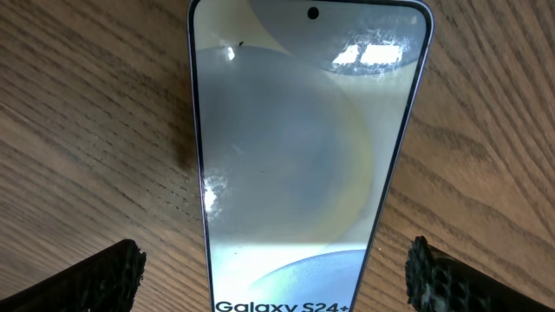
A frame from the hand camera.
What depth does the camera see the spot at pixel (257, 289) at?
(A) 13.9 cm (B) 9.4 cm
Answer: A
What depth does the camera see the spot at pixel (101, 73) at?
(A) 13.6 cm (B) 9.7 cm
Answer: B
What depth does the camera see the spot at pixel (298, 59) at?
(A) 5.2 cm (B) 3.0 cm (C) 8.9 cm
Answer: C
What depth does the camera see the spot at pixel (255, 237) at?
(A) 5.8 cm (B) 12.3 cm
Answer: B
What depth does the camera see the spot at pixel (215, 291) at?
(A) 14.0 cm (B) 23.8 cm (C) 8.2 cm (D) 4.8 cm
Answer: A
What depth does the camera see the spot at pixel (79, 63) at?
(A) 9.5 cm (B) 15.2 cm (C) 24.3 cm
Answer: A
